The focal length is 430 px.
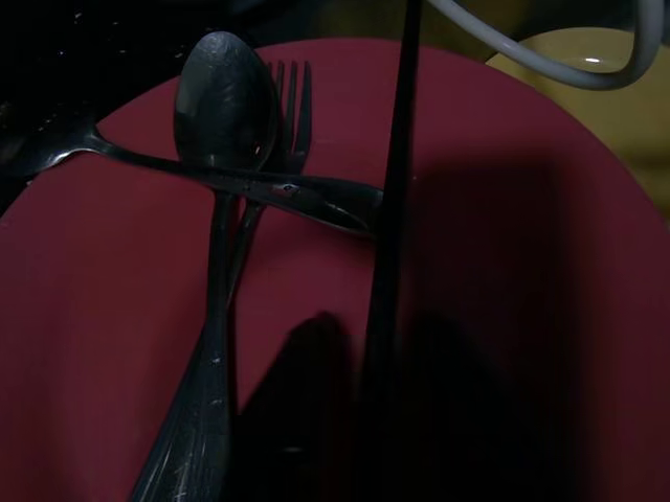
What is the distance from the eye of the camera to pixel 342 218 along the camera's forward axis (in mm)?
117

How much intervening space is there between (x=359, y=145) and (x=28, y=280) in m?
0.11

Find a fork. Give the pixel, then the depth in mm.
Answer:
(291, 105), 140 mm

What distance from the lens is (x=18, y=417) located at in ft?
0.34

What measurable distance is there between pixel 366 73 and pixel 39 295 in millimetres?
120

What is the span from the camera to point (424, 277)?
0.11 meters

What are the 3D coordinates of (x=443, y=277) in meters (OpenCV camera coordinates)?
(0.027, 0.007, 0.109)

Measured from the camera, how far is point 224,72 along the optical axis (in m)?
0.13

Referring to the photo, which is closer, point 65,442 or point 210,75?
point 65,442

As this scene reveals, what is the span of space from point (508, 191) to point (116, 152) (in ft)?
0.40

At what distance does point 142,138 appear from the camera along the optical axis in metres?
0.14

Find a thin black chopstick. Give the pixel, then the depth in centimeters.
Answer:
(388, 208), 11.6 centimeters

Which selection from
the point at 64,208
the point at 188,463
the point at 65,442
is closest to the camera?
the point at 188,463

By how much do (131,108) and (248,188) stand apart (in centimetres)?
5.7

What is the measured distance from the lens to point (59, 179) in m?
0.14

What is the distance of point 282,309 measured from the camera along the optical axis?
0.368 ft

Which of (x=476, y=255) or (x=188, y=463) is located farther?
(x=476, y=255)

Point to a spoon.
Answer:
[221,100]

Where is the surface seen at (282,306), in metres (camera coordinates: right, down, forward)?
(-0.015, 0.015, 0.112)

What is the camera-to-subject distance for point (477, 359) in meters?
0.08
